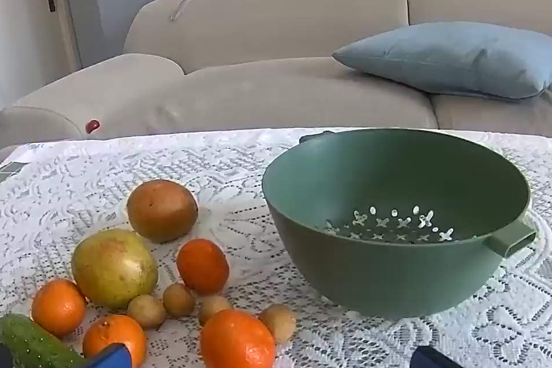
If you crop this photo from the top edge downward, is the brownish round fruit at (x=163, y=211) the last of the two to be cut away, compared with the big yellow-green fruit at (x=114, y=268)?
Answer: no
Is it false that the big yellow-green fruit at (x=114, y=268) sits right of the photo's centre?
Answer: yes
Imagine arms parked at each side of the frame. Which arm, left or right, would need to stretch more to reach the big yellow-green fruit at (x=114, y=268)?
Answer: right
